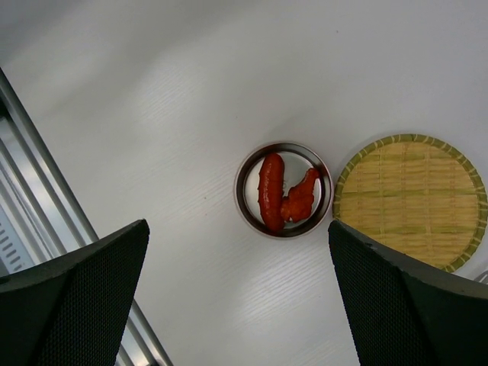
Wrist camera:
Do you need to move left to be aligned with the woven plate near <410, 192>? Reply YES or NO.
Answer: NO
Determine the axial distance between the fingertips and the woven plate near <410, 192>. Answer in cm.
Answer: 14.8
